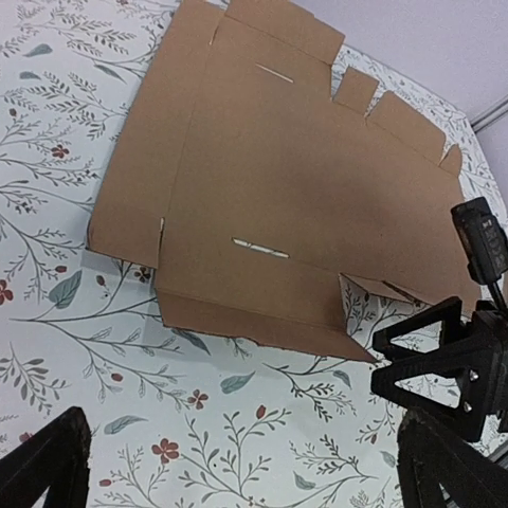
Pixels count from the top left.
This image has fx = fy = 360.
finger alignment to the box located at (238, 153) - Left 0.6cm and up 2.4cm.
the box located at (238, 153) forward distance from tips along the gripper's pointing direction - 29.8cm.
